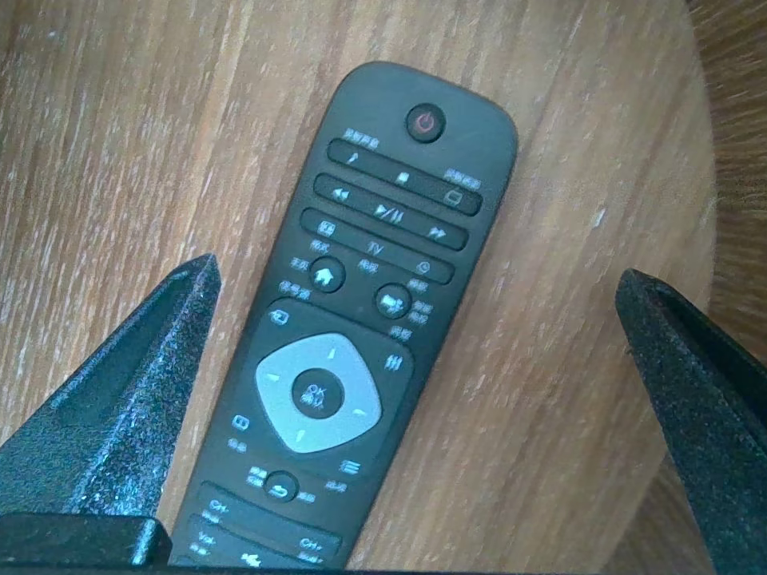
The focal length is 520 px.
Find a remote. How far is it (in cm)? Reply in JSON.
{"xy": [339, 344], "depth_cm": 13.0}
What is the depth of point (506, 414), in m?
0.151
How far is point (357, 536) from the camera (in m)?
0.143
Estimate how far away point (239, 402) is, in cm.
13.6
